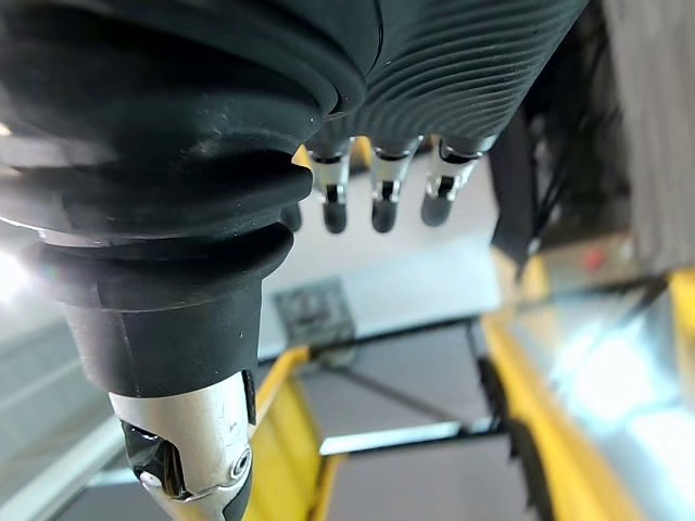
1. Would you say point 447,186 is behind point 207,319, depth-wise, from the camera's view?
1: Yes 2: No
1
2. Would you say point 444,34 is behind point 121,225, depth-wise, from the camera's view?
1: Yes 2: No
1
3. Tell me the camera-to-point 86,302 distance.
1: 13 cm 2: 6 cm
2
